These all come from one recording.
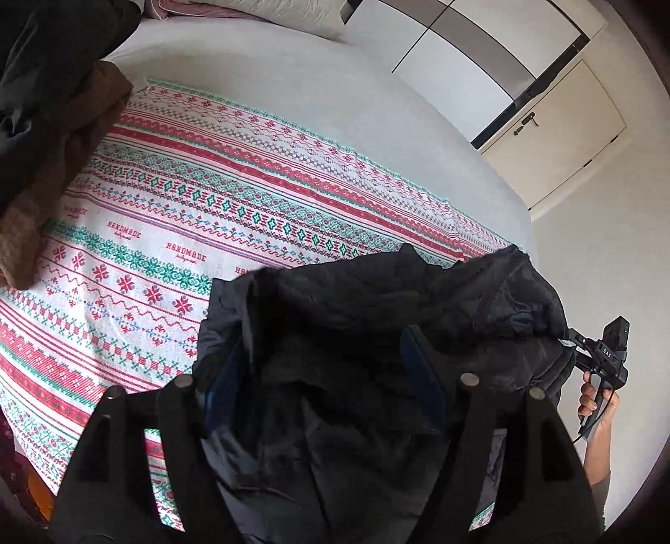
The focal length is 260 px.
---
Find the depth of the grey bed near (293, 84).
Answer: approximately 45.8 cm
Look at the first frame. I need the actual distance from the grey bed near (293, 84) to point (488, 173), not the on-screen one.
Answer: approximately 89.5 cm
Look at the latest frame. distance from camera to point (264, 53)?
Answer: approximately 49.8 cm
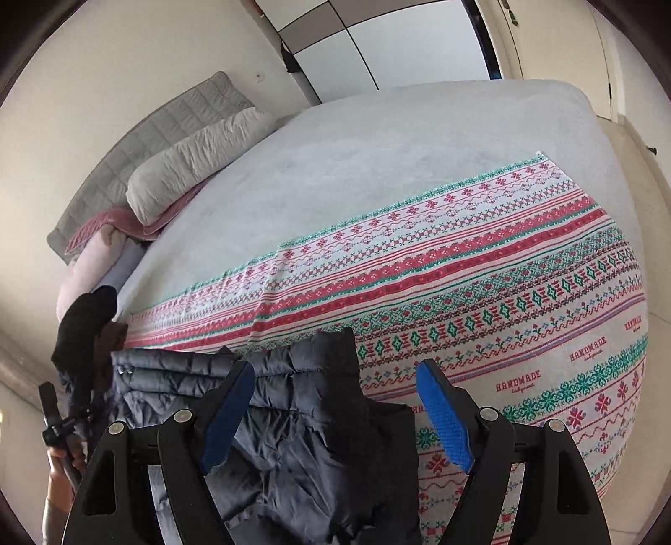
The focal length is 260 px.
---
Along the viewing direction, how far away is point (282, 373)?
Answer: approximately 21.1 cm
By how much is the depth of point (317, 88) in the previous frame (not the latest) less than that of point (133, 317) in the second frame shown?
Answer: 11.0 cm
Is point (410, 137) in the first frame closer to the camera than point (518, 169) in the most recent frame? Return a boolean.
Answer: false
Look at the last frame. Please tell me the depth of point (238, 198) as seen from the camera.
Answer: approximately 70.8 cm
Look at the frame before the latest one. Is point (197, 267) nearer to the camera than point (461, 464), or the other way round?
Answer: point (461, 464)
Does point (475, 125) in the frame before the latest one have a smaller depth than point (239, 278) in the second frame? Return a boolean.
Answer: false
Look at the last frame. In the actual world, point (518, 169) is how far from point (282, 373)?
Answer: approximately 41.6 cm
